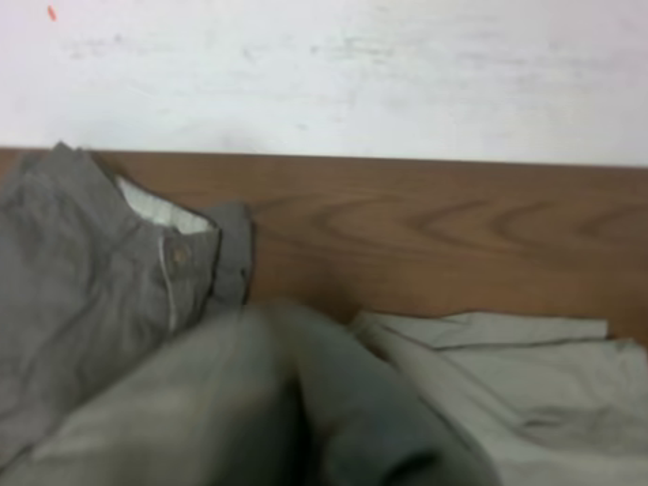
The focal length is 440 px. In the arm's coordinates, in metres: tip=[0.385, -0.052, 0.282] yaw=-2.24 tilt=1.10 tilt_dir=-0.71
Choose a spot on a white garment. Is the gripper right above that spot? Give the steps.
White garment: pixel (541, 387)
Spot straight below the gripper: below the image
Offset right in the image ~ 0.213 m
Offset up in the image ~ 0.107 m
Image right, in the arm's axes = (cos(yaw), sin(yaw)) = (cos(-2.24), sin(-2.24)) = (-0.620, -0.784)
Image up, in the arm's axes = (-sin(yaw), cos(yaw)) = (0.784, -0.620)
Move = offset right * image right + offset up * image up = 0.213 * (-0.620, -0.784) + 0.107 * (0.784, -0.620) = (-0.048, -0.233) m
Target = tip + move = (0.385, -0.052) + (-0.048, -0.233) = (0.337, -0.285) m
Distance to move = sqrt((-0.048)**2 + (-0.233)**2) = 0.238 m
Lined up (within 0.02 m)? 0.238 >= 0.02, so no
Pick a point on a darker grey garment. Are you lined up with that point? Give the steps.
Darker grey garment: pixel (51, 290)
Spot straight below the gripper: below the image
Offset right in the image ~ -0.222 m
Offset up in the image ~ 0.163 m
Image right, in the arm's axes = (cos(yaw), sin(yaw)) = (cos(-2.24), sin(-2.24)) = (-0.620, -0.784)
Image up, in the arm's axes = (-sin(yaw), cos(yaw)) = (0.784, -0.620)
Move = offset right * image right + offset up * image up = -0.222 * (-0.620, -0.784) + 0.163 * (0.784, -0.620) = (0.265, 0.073) m
Target = tip + move = (0.385, -0.052) + (0.265, 0.073) = (0.650, 0.021) m
Distance to move = sqrt(0.265**2 + 0.073**2) = 0.275 m
Lined up (within 0.02 m)? 0.275 >= 0.02, so no
